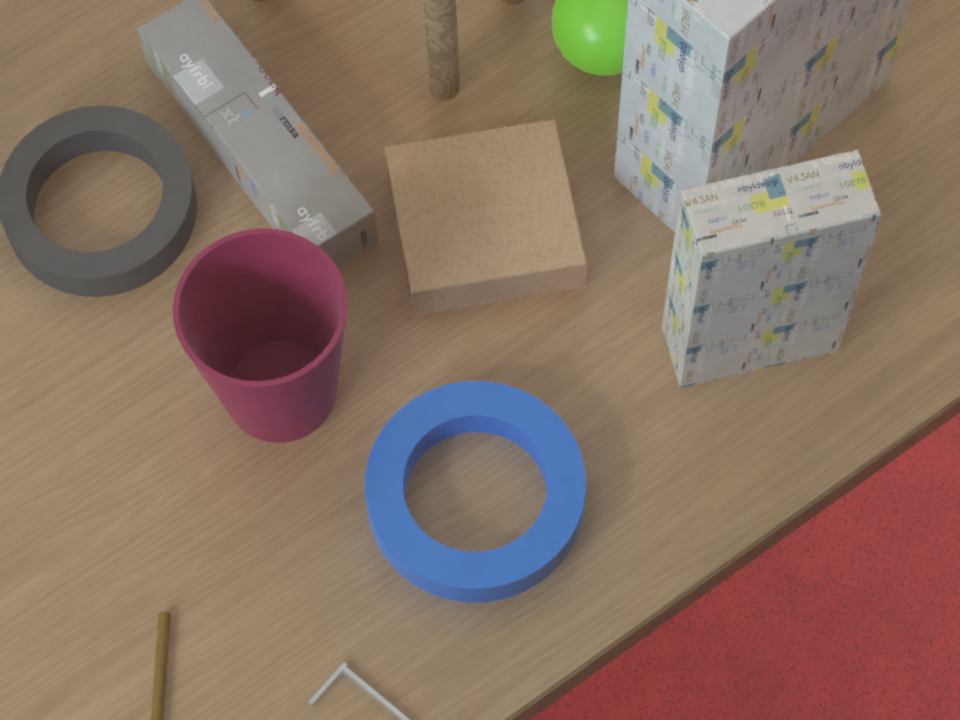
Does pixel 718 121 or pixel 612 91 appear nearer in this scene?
pixel 718 121

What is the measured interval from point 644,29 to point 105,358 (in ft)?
1.153

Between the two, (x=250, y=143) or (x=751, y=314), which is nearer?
(x=751, y=314)

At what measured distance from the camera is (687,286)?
1.140 metres

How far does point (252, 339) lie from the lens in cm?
123.4

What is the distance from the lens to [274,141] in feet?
4.115

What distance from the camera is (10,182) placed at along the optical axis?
1263 mm

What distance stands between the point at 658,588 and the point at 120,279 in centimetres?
33.8

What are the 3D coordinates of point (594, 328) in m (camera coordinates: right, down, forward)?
(0.063, -0.017, 1.248)

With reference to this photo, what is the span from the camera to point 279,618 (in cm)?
118.5

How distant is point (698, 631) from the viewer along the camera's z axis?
5.932 feet

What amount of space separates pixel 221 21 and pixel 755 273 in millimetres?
360

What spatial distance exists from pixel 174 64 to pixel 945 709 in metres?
0.857

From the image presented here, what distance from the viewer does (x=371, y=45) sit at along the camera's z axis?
4.339ft

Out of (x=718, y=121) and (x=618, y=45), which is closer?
(x=718, y=121)

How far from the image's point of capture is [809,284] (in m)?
1.146

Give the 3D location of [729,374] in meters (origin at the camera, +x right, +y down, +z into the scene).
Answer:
(0.135, 0.008, 1.232)
